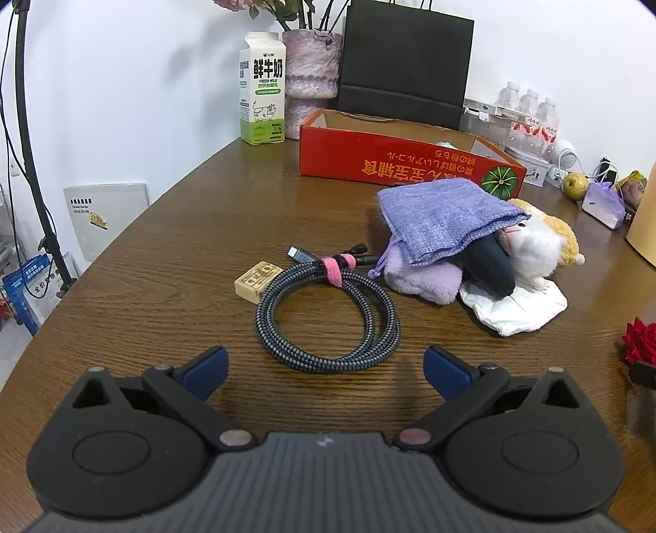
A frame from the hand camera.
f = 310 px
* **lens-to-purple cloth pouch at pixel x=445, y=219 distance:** 7.8 in
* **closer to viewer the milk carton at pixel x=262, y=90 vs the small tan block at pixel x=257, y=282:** the small tan block
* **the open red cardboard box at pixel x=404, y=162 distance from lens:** 14.9 in
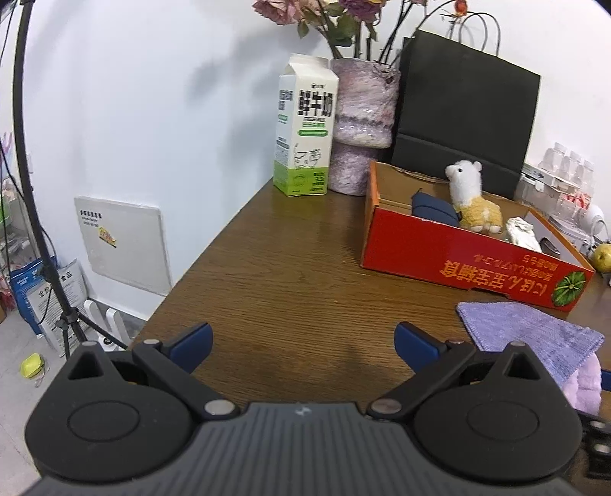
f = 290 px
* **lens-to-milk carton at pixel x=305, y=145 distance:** 16.5 in
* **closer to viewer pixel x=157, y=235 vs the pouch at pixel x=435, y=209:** the pouch at pixel x=435, y=209
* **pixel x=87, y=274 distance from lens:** 37.5 in
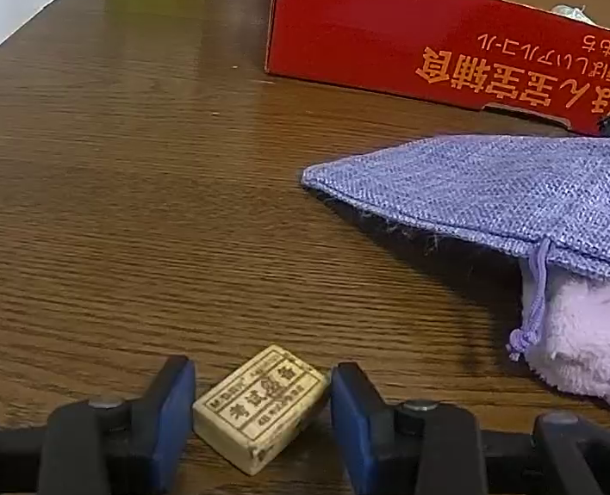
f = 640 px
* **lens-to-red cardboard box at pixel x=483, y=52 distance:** 13.6 in
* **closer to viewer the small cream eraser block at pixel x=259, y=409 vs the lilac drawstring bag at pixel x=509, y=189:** the small cream eraser block
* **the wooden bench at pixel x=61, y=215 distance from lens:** 9.0 in
